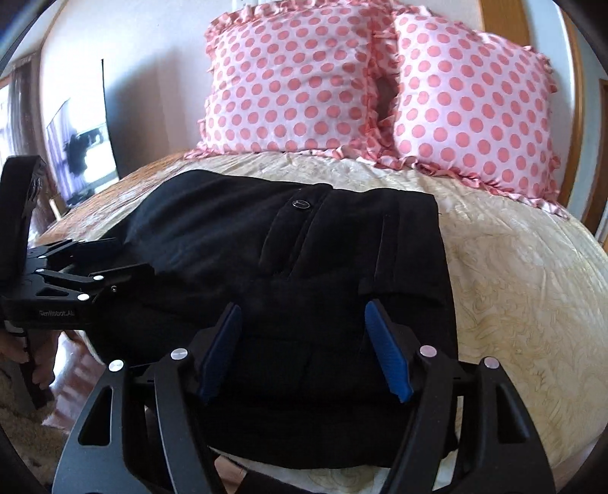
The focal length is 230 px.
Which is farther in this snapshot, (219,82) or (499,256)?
(219,82)

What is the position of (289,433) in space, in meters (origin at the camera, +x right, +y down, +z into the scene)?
(-0.006, 0.080, 0.077)

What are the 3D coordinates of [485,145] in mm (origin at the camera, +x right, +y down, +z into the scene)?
(329, -183, 298)

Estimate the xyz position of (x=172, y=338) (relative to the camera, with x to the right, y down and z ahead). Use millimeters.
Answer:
(-73, 51, 110)

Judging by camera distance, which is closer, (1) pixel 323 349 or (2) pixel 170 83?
(1) pixel 323 349

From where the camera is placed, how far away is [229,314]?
0.102 m

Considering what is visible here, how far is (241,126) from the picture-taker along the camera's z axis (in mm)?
473

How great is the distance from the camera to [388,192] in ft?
0.668

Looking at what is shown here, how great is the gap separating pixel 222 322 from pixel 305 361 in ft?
0.142

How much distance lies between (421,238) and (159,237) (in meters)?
0.222

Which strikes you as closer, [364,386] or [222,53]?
[364,386]

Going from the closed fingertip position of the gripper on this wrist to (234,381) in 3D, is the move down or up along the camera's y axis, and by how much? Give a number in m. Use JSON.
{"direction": "down", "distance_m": 0.026}

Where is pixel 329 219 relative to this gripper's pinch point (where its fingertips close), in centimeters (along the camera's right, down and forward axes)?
(1.8, -5.6, 3.8)

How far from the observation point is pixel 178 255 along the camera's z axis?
0.533ft

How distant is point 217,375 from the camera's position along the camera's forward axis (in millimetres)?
72

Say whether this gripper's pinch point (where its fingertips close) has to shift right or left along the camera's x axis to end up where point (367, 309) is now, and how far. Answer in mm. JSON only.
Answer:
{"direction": "right", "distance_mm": 31}

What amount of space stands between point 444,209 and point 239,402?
0.298m

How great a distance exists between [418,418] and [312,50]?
566 mm

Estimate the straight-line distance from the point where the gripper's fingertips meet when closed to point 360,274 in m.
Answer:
0.040

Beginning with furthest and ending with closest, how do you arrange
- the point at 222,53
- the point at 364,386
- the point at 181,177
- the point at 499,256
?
the point at 222,53 > the point at 181,177 > the point at 499,256 > the point at 364,386

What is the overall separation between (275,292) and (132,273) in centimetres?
10.3

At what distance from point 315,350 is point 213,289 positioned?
0.237 ft

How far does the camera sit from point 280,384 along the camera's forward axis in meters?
0.094

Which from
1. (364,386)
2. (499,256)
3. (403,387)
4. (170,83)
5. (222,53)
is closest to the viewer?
(403,387)

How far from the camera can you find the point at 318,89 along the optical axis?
400 mm

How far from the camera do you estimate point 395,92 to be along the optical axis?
42.5 centimetres

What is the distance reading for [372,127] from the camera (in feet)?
1.392
